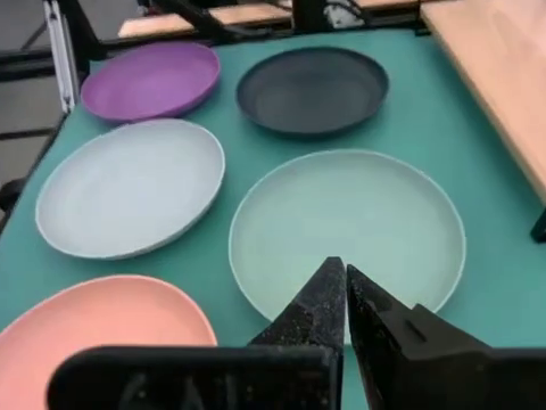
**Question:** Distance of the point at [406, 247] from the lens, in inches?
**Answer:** Around 12.3 inches.

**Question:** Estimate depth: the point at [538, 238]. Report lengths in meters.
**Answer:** Around 0.295 meters.

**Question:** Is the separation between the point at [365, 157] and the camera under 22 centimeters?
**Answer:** No.

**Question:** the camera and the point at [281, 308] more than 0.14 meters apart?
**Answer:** Yes.

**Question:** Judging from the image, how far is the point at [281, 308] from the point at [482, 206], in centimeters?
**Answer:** Around 21.1 centimeters.

